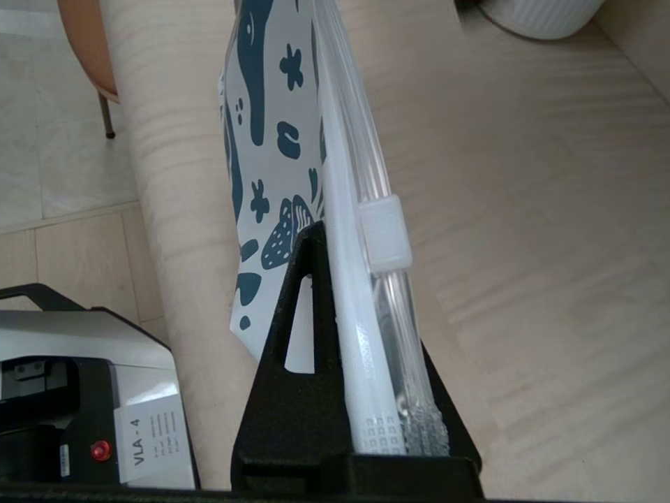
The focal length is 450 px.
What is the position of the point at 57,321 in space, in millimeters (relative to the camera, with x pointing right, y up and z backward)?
(-451, -113, -690)

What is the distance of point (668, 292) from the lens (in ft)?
0.83

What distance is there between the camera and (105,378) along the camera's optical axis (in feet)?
2.18

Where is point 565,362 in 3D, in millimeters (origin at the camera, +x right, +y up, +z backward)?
(106, -51, -218)

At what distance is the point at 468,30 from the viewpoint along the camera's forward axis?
343mm

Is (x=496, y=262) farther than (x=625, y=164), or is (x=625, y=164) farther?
(x=625, y=164)

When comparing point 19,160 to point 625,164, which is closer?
point 625,164

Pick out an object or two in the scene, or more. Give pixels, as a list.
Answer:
- little white slider (384, 235)
- white zipper strip (363, 308)
- white ribbed mug (539, 15)

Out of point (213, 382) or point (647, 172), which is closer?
point (213, 382)

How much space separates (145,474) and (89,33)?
27.38 inches

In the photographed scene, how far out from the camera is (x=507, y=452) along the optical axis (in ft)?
0.62

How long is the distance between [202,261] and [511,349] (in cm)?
15.2

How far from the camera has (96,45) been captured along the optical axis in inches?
27.14

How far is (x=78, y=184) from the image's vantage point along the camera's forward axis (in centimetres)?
110.3

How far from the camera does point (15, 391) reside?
0.67 metres

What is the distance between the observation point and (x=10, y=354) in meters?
0.65

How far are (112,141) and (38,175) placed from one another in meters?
0.21

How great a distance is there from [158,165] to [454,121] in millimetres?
185
